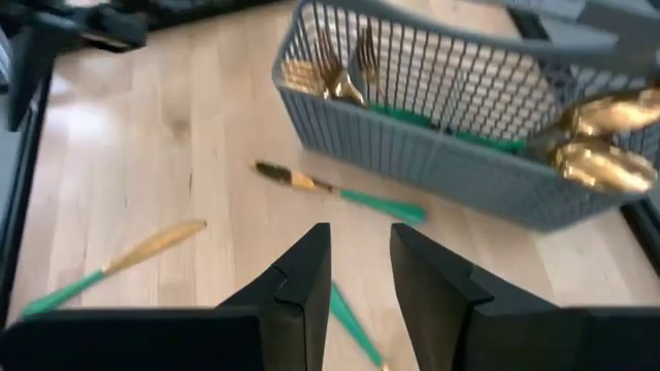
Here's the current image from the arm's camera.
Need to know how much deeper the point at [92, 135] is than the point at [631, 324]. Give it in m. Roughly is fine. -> Roughly 0.46 m
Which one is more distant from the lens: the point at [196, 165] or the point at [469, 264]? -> The point at [196, 165]
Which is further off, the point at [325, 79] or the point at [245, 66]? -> The point at [245, 66]
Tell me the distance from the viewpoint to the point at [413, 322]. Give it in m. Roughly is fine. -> Roughly 0.09 m
